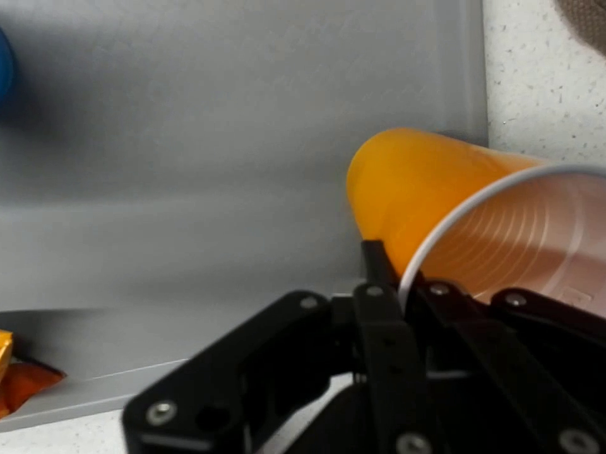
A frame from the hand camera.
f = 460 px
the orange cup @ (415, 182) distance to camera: 15.7 centimetres
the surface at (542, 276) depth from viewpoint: 18.4 centimetres
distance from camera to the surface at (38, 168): 26.4 centimetres
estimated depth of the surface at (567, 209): 17.2 centimetres
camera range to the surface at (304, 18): 23.8 centimetres
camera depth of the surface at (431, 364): 12.6 centimetres
